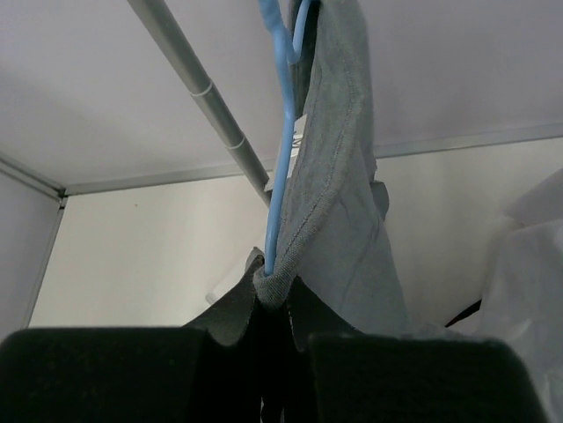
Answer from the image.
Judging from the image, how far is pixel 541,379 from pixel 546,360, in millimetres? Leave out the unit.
15
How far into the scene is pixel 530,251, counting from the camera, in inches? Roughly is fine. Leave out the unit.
13
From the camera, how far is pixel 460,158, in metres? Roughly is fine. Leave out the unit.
0.55
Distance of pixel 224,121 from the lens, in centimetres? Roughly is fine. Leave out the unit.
32
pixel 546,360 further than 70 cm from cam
no
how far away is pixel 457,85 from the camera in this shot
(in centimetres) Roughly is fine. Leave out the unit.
47
